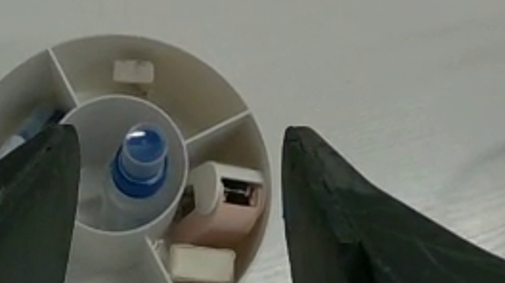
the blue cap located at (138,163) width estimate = 2.3 cm
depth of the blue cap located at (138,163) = 29.2 cm
